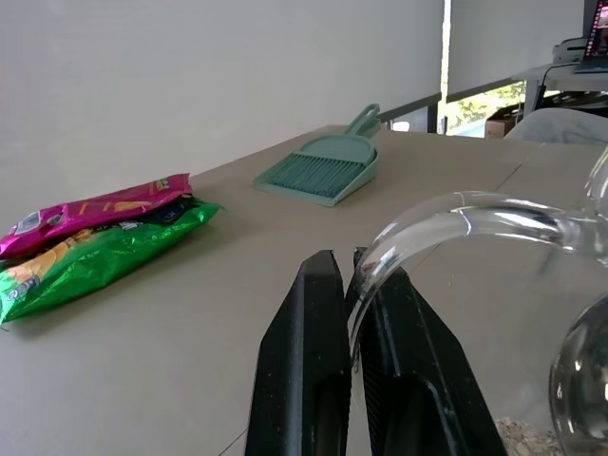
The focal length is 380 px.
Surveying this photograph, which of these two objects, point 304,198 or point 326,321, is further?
point 304,198

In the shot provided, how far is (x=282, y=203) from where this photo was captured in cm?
45.2

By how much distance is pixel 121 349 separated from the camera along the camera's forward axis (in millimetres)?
257

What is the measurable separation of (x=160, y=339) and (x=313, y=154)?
0.336 metres

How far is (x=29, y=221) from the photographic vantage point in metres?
0.377

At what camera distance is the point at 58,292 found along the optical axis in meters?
0.303

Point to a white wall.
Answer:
(218, 75)

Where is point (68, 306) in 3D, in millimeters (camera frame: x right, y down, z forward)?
(-198, 65, 311)

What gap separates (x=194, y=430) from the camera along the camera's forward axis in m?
0.192

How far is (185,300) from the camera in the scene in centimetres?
30.0

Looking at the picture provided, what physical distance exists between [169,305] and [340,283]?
25.6cm

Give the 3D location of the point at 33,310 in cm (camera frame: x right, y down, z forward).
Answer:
(-21.7, 6.5, 29.5)

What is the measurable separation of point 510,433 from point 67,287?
324 mm

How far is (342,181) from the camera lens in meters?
0.449

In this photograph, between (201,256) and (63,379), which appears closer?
(63,379)

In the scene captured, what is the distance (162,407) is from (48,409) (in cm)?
7.1

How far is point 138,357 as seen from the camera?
247 mm

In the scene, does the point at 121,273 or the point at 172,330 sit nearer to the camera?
the point at 172,330
